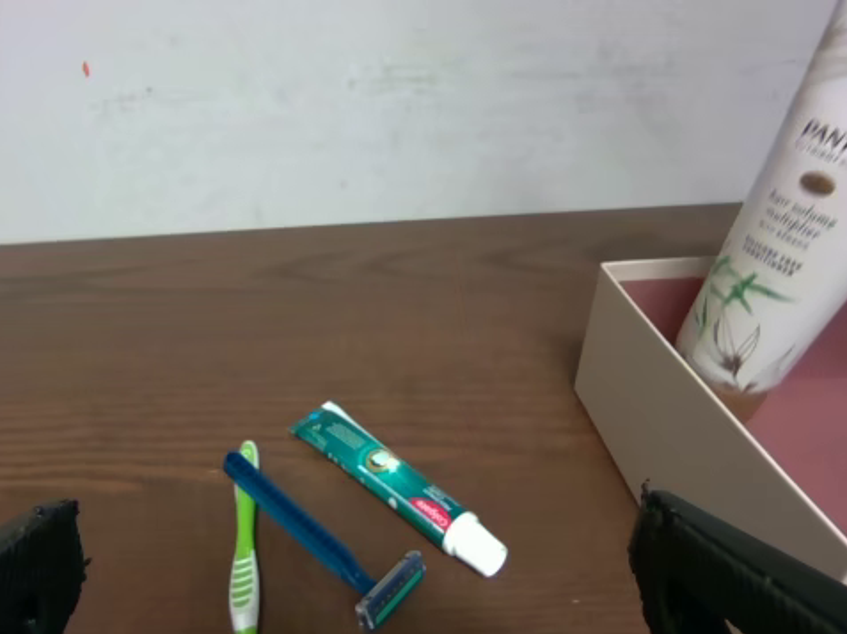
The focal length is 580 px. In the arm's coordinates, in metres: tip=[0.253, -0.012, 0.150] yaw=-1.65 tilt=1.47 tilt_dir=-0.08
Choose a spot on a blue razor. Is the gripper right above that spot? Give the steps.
Blue razor: at (382, 594)
Where the gripper would land: below the picture
Gap right in the picture ≈ 0.014 m
Gap up in the picture ≈ 0.084 m
Picture right, in the arm's axes = (cos(yaw), sin(yaw)) = (cos(-1.65), sin(-1.65)) = (-0.079, -0.997)
Picture up, in the arm's axes = (-sin(yaw), cos(yaw)) = (0.997, -0.079)
Move = gap right · picture right + gap up · picture up = 0.014 · (-0.079, -0.997) + 0.084 · (0.997, -0.079) = (0.083, -0.021) m
Goal = tip + move = (0.253, -0.012) + (0.083, -0.021) = (0.336, -0.033) m
Distance to move = √(0.083² + (-0.021)²) = 0.086 m
Lined up (within 0.02 m)? 0.086 ≥ 0.02, so no
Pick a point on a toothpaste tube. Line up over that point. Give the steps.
Toothpaste tube: at (331, 432)
Where the gripper would land: below the picture
Gap right in the picture ≈ -0.009 m
Gap up in the picture ≈ 0.183 m
Picture right, in the arm's axes = (cos(yaw), sin(yaw)) = (cos(-1.65), sin(-1.65)) = (-0.079, -0.997)
Picture up, in the arm's axes = (-sin(yaw), cos(yaw)) = (0.997, -0.079)
Move = gap right · picture right + gap up · picture up = -0.009 · (-0.079, -0.997) + 0.183 · (0.997, -0.079) = (0.183, -0.005) m
Goal = tip + move = (0.253, -0.012) + (0.183, -0.005) = (0.436, -0.017) m
Distance to move = √(0.183² + (-0.005)²) = 0.183 m
Lined up before the move (within 0.02 m)? 0.183 ≥ 0.02, so no
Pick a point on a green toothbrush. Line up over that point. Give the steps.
Green toothbrush: at (244, 570)
Where the gripper would land: below the picture
Gap right in the picture ≈ -0.047 m
Gap up in the picture ≈ 0.094 m
Picture right, in the arm's axes = (cos(yaw), sin(yaw)) = (cos(-1.65), sin(-1.65)) = (-0.079, -0.997)
Picture up, in the arm's axes = (-sin(yaw), cos(yaw)) = (0.997, -0.079)
Move = gap right · picture right + gap up · picture up = -0.047 · (-0.079, -0.997) + 0.094 · (0.997, -0.079) = (0.097, 0.039) m
Goal = tip + move = (0.253, -0.012) + (0.097, 0.039) = (0.350, 0.027) m
Distance to move = √(0.097² + 0.039²) = 0.105 m
Lined up before the move (within 0.02 m)? 0.105 ≥ 0.02, so no
